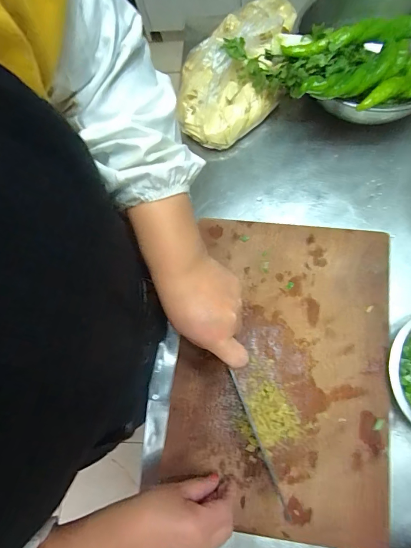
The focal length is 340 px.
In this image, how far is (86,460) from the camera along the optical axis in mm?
335

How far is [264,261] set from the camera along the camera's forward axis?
0.48 meters

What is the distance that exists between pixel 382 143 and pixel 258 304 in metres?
0.33

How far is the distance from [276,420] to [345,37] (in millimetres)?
517

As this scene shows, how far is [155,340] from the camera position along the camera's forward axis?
0.39 metres

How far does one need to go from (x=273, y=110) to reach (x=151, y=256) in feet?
1.28

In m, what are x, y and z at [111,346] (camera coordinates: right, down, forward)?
(-0.096, 0.075, 0.363)

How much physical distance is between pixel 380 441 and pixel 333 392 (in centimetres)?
7.6

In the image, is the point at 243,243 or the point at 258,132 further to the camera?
the point at 258,132

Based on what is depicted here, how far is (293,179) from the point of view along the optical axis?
549 mm

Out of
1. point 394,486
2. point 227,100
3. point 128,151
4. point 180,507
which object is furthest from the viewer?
point 227,100

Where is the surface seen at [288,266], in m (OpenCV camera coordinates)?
(0.119, -0.010, 0.479)

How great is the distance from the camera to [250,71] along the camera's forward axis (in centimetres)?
54.1

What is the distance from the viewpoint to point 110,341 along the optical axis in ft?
1.19

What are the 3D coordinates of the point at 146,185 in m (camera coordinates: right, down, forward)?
(-0.049, -0.074, 0.295)

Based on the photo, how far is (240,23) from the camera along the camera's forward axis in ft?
1.85

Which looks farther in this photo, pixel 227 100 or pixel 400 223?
pixel 227 100

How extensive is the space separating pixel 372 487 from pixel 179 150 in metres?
0.43

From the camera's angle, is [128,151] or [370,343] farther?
[370,343]

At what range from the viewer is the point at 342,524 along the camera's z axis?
381 mm

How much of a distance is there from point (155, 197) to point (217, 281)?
98 millimetres

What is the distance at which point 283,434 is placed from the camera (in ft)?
1.37

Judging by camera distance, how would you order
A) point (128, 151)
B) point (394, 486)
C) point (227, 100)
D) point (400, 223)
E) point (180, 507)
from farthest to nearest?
point (227, 100) → point (400, 223) → point (394, 486) → point (180, 507) → point (128, 151)
